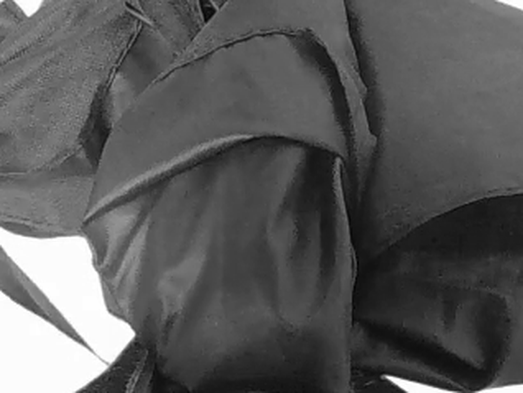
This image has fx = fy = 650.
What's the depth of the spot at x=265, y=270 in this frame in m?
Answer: About 0.110 m.
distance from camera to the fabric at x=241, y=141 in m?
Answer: It's about 0.118 m away.
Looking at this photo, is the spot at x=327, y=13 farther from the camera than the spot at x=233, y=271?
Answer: yes
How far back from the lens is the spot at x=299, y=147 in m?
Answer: Roughly 0.117 m.
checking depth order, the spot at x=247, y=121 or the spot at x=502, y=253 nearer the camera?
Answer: That would be the spot at x=247, y=121.
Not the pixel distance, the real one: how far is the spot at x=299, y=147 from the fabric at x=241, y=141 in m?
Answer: The distance is about 0.011 m.
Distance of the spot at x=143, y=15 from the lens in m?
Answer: The camera is 0.139 m from the spot at x=143, y=15.
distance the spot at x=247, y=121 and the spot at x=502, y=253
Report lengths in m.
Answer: They're about 0.066 m apart.
